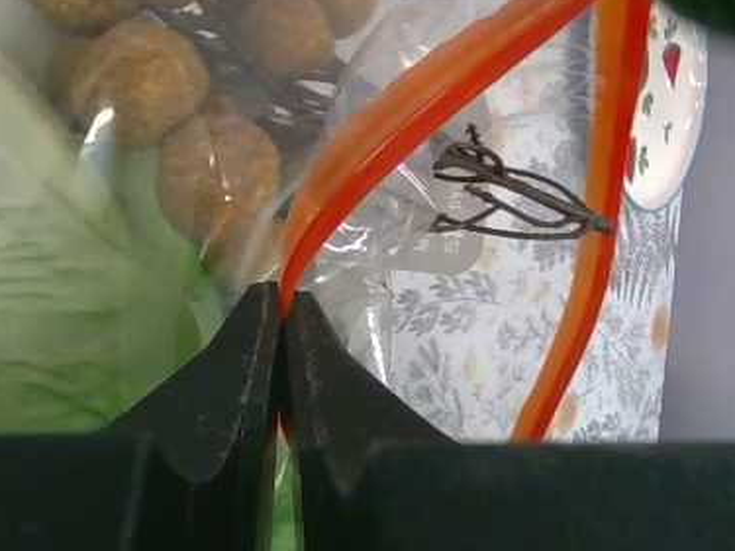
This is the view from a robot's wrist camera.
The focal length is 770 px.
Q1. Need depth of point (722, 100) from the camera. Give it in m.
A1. 0.714

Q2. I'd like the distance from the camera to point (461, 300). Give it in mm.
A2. 428

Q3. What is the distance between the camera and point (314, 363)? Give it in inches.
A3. 4.1

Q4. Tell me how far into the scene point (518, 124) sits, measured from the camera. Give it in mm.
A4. 455

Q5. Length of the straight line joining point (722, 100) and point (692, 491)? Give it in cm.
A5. 76.3

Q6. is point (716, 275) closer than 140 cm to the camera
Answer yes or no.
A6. Yes.

